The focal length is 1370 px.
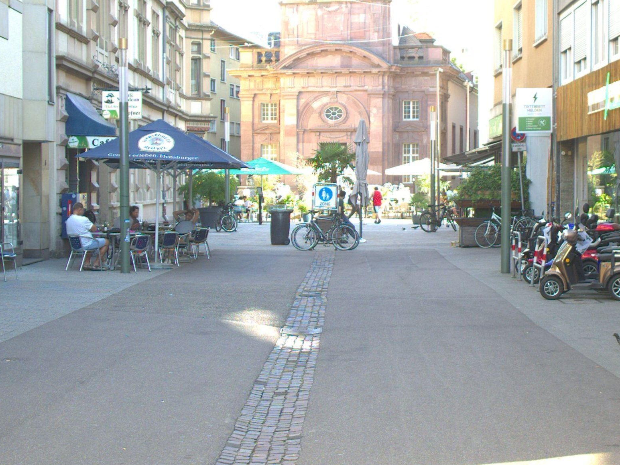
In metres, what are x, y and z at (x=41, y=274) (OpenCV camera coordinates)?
(-4.95, 0.77, 25.38)

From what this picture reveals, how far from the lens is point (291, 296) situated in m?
21.1

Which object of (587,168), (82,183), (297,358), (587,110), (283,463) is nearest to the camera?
(283,463)

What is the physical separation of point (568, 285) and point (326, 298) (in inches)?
145

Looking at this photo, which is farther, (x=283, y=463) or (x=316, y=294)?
(x=316, y=294)

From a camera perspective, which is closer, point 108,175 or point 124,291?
point 124,291

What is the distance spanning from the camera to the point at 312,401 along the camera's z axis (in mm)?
10800

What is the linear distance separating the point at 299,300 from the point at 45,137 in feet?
32.1

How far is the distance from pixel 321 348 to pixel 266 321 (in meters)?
2.45

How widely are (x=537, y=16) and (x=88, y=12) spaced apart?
12120 millimetres

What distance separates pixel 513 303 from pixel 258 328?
4616 mm

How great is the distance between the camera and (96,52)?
3473 cm

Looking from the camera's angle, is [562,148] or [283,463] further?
[562,148]

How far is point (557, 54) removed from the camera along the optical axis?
33.7 m

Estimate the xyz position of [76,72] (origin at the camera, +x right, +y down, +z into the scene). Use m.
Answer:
(-5.41, -3.68, 31.95)

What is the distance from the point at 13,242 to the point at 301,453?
1826 centimetres

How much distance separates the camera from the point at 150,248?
27023mm

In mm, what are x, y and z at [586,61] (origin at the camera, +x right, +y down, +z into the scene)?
(5851, -3596, 28981)

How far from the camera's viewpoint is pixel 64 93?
29184 mm

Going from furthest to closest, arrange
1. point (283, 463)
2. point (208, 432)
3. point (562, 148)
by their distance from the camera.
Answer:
point (562, 148) > point (208, 432) > point (283, 463)

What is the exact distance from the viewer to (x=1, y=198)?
82.8 feet

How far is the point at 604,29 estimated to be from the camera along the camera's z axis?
88.2 ft

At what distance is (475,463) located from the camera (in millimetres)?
8095
